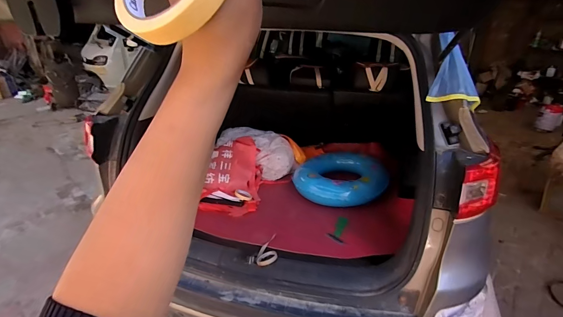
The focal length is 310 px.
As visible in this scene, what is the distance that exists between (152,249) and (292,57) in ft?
8.31

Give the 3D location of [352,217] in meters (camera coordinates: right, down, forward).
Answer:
(0.318, 0.263, 1.350)

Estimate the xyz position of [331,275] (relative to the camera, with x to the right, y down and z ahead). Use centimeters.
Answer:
(16.5, 39.1, 101.5)

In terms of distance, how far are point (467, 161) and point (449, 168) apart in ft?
0.18

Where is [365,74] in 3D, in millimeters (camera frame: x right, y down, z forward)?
(426, -423, 1531)

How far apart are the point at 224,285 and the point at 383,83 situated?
1178 millimetres

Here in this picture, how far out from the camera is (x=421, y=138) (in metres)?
0.98

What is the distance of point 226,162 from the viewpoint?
1.64 m

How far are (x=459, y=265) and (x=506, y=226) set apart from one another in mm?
1842

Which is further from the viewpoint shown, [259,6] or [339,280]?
[339,280]

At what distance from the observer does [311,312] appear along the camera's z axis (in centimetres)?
100.3

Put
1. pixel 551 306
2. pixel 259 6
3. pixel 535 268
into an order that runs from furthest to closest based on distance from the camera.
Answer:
1. pixel 535 268
2. pixel 551 306
3. pixel 259 6

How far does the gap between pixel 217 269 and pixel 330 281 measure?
0.41 m

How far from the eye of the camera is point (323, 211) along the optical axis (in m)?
1.44

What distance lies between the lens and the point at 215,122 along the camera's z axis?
8.86 inches

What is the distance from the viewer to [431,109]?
968 mm

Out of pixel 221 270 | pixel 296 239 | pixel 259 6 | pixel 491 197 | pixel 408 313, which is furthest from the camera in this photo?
pixel 296 239

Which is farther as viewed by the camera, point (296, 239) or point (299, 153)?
point (299, 153)

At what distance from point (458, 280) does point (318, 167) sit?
850mm

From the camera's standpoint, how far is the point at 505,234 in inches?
86.63

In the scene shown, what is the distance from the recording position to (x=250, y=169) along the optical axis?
1648 millimetres

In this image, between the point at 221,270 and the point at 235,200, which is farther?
the point at 235,200

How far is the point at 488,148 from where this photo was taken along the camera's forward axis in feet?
2.86
